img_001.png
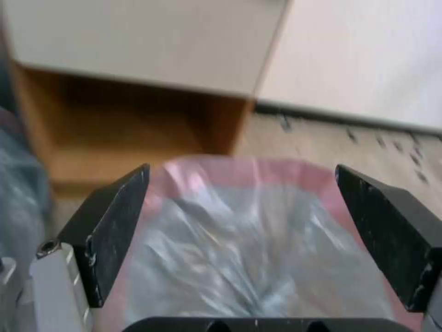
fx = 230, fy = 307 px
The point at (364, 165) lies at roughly 103.6 cm from the camera.
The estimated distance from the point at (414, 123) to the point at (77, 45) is 176.6 cm.
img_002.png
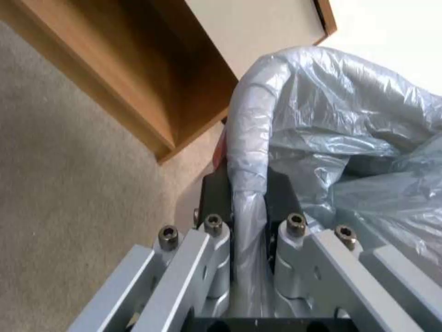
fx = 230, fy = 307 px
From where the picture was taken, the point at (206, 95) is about 53.9 cm away.
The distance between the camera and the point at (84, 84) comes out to 45.0 cm.
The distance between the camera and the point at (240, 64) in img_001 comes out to 38.7 cm.
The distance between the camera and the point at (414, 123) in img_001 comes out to 138.3 cm.
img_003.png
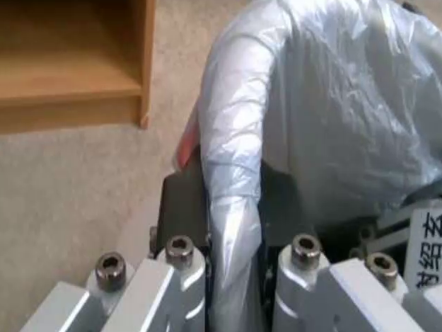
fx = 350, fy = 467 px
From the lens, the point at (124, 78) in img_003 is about 53.8 cm away.
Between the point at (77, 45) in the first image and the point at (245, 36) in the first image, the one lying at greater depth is the point at (245, 36) in the first image.
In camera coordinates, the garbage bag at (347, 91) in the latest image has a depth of 15.4 cm.
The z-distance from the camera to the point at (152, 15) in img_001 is 30.2 cm.
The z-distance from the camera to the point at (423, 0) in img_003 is 110.9 cm.
